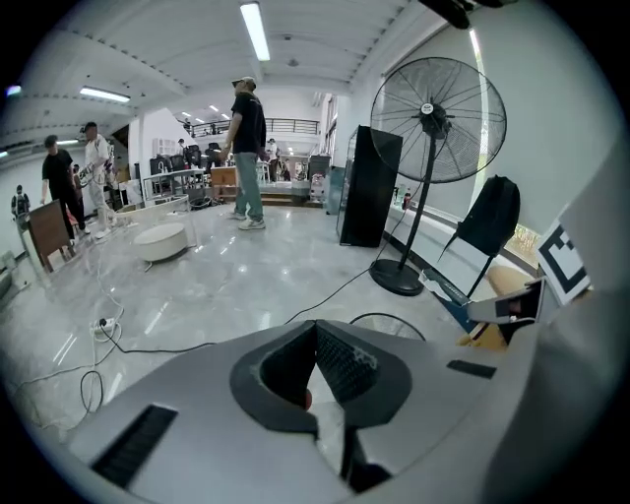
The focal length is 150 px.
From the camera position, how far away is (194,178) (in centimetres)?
268.9

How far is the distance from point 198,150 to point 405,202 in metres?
4.58

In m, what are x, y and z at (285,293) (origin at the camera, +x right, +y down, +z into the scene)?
(-0.142, 0.230, 0.766)

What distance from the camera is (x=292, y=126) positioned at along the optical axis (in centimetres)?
590.1

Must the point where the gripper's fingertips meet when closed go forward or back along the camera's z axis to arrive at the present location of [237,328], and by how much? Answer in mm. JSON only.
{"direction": "forward", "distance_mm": 437}

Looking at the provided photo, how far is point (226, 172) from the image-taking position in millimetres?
2623

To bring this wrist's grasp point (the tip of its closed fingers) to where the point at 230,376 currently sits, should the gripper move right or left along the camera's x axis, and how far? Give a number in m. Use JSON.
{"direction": "left", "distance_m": 0.042}

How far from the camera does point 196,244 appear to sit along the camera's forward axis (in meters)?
1.14

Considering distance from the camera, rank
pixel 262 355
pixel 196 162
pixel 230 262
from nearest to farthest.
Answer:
pixel 262 355, pixel 230 262, pixel 196 162

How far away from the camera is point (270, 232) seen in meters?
1.52

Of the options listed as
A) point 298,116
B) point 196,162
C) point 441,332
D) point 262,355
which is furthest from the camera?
point 298,116

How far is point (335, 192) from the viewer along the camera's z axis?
2.27 meters

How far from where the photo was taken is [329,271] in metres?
0.99

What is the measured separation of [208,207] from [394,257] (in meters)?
3.10

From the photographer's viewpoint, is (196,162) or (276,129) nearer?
(196,162)

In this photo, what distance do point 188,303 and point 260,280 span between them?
41.2 cm

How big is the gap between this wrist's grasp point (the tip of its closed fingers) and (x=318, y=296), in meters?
0.68

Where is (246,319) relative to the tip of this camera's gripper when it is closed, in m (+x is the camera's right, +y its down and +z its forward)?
(-0.301, 0.252, 0.484)

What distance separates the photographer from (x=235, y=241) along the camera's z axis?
1.27 meters

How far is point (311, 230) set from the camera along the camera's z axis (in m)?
1.68

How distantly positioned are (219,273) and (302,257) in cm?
59.6

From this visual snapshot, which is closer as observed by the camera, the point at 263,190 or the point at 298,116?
the point at 263,190

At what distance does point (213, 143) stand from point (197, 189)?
4.131 feet

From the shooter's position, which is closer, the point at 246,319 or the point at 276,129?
the point at 246,319

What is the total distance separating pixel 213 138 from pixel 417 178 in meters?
8.57

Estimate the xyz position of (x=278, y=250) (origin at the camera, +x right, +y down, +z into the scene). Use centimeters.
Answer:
(-28.3, -0.1, 119.4)

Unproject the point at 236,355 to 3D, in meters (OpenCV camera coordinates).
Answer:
(-0.038, 0.053, 0.060)
